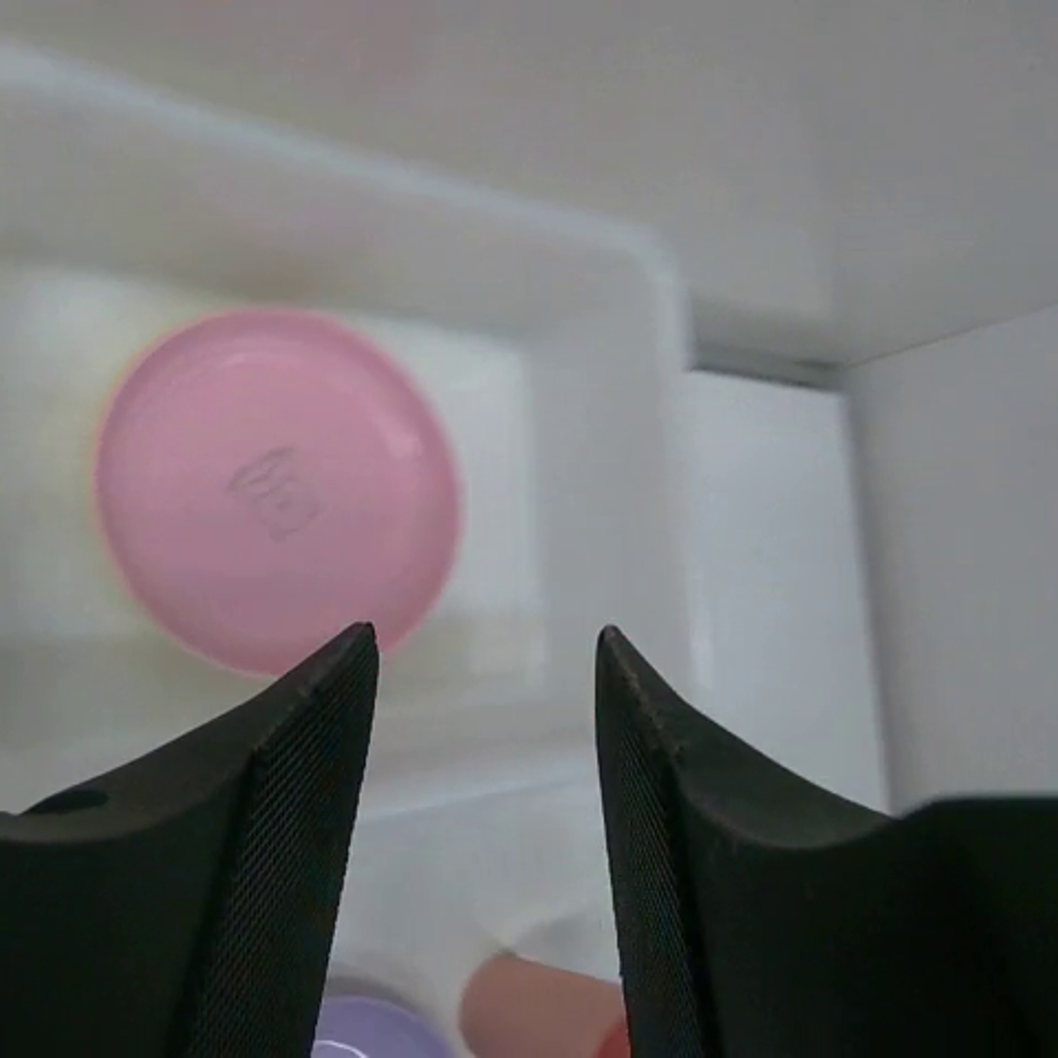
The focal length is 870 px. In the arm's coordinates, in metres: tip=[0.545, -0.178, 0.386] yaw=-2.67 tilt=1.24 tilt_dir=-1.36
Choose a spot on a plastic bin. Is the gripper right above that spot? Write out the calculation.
Plastic bin: pixel (78, 210)
Where the gripper would land: (79, 717)
Error right in the image ≈ -0.043 m
Error up in the image ≈ 0.221 m
Image right, in the arm's axes = (cos(yaw), sin(yaw)) = (cos(-2.67), sin(-2.67)) = (-0.891, -0.454)
Image up, in the arm's axes = (-sin(yaw), cos(yaw)) = (0.454, -0.891)
Move = error right · image right + error up · image up = -0.043 · (-0.891, -0.454) + 0.221 · (0.454, -0.891) = (0.139, -0.177) m
Target = tip + move = (0.545, -0.178) + (0.139, -0.177) = (0.684, -0.355) m
Length of the move = √(0.139² + (-0.177)²) = 0.225 m
Lined up (within 0.02 m)? 0.225 ≥ 0.02, so no
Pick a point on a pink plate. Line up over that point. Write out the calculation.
Pink plate: pixel (278, 494)
Where the gripper would land: (79, 717)
Error right in the image ≈ 0.082 m
Error up in the image ≈ 0.124 m
Image right, in the arm's axes = (cos(yaw), sin(yaw)) = (cos(-2.67), sin(-2.67)) = (-0.891, -0.454)
Image up, in the arm's axes = (-sin(yaw), cos(yaw)) = (0.454, -0.891)
Move = error right · image right + error up · image up = 0.082 · (-0.891, -0.454) + 0.124 · (0.454, -0.891) = (-0.017, -0.148) m
Target = tip + move = (0.545, -0.178) + (-0.017, -0.148) = (0.528, -0.326) m
Length of the move = √((-0.017)² + (-0.148)²) = 0.149 m
Already lined up (within 0.02 m)? 0.149 ≥ 0.02, so no
